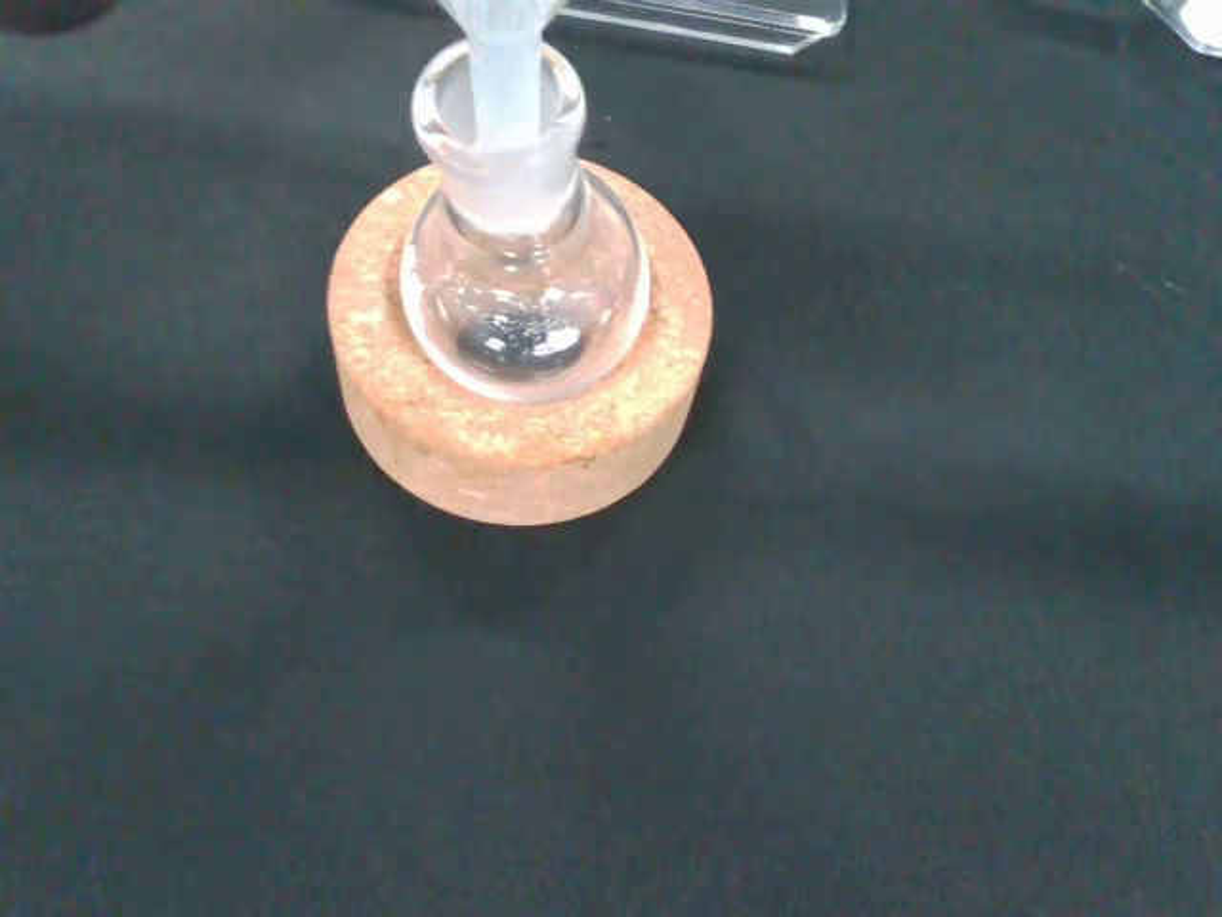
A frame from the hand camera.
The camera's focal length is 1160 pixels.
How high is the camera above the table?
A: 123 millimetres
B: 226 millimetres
B
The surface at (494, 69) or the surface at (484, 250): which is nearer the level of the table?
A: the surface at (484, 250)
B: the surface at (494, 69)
A
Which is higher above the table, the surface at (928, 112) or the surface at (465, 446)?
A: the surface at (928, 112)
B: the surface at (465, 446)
B
